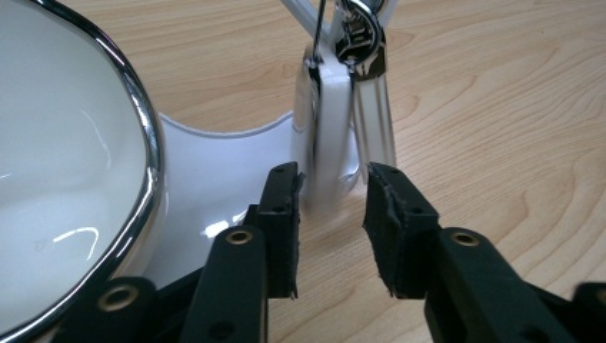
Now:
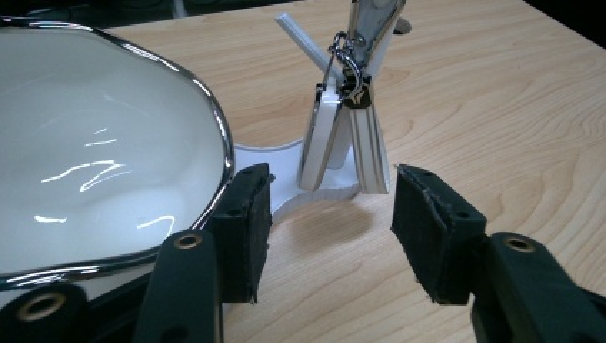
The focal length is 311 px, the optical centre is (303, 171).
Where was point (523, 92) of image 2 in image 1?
[548, 62]
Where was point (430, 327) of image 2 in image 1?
out of view
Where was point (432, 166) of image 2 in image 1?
[441, 155]
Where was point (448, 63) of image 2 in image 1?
[459, 25]
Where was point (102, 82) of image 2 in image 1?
out of view
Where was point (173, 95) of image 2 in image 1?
[68, 58]
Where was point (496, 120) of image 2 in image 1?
[517, 97]
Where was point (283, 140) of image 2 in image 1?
[255, 121]
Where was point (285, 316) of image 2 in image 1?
out of view
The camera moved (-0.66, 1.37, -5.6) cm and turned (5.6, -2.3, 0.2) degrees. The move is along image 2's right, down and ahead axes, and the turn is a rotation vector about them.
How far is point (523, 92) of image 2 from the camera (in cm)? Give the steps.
Same point in image 1: (548, 62)
Lens distortion: small
Without the rotation = (548, 62) rotated by (-5.6, 2.3, -0.2) degrees = (561, 91)
Shift in x = 561 - 523 = 38 px
Pixels from centre = 561 - 303 = 258 px
Depth = (focal length × move right - pixels from centre × move ahead) / shift = (311 × (-0.66) - 258 × (-5.6)) / 38 = (-205.26 - (-1444.8)) / 38 = 1239.54 / 38 = 32.6 cm
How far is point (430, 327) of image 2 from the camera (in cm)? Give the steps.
Same point in image 1: out of view, so can't triangulate
Estimated depth ≈ 18.6 cm
